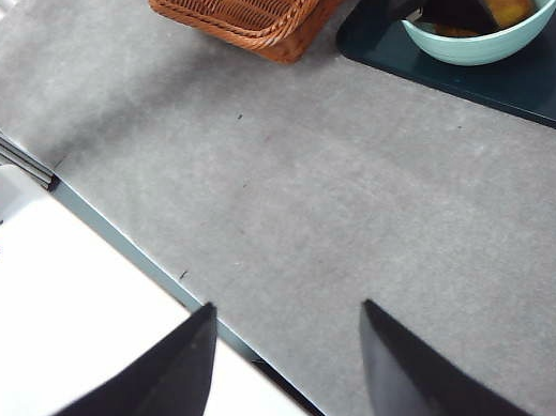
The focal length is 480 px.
Please tell me the depth of the grey desk at (363, 193) as seen from the camera. (in centimeters) Format: JSON
=> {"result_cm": 37.2}
Please tell me the depth of the bowl at (492, 43) as seen from the camera. (in centimeters) Format: JSON
=> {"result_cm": 32.5}
Please tell me the depth of the point at (150, 372) as seen from the camera. (in centimeters) Format: JSON
=> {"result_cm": 8.7}
